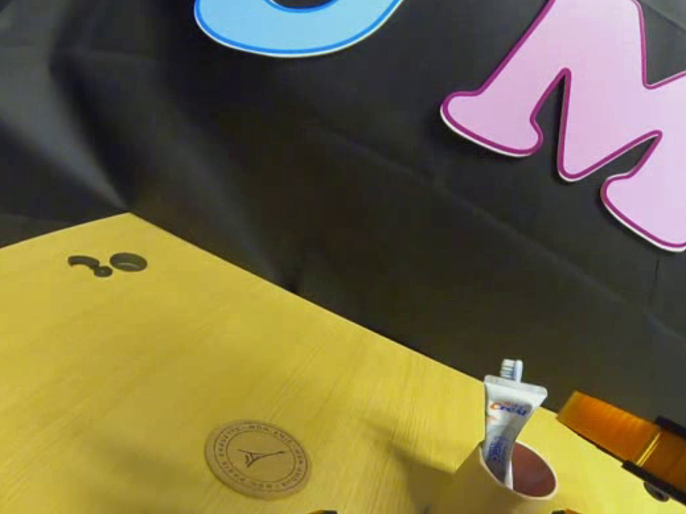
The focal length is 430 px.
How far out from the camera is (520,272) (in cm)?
50.4

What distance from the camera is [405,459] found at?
36.6cm

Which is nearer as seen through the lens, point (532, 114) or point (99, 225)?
point (532, 114)

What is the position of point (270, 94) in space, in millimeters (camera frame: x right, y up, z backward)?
(-106, 243, -518)

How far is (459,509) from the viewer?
266 millimetres

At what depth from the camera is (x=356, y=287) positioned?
596 millimetres

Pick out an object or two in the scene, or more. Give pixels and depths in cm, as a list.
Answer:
- cup [479,502]: 25.4 cm
- black cloth wall [399,231]: 54.1 cm
- toothpaste tube [510,419]: 28.3 cm
- round brown coaster [257,459]: 31.4 cm

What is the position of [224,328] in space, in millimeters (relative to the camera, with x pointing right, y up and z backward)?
(-145, -90, -489)

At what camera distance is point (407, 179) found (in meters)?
0.510

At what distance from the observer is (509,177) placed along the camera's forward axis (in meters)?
0.468

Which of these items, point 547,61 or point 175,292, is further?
point 175,292

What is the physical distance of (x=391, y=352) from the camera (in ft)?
1.894

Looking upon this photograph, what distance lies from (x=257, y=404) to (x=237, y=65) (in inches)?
18.72

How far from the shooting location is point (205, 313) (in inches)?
19.74

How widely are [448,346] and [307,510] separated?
37.0 centimetres

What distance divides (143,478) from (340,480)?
0.169m

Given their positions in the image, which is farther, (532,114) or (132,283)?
(132,283)

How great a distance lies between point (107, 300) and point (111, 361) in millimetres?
114
